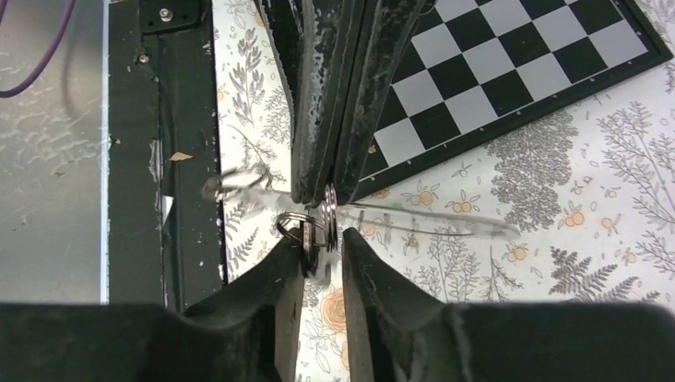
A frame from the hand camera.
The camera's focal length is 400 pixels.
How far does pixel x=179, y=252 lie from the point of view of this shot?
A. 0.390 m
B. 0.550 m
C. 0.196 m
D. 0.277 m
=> A
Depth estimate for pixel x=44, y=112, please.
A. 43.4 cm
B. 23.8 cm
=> A
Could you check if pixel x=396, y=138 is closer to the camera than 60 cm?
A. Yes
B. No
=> A
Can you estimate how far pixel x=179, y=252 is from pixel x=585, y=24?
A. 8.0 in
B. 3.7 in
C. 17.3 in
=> C
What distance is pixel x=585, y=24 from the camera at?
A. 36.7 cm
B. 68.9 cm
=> A
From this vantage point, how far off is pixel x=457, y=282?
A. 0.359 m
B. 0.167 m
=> A
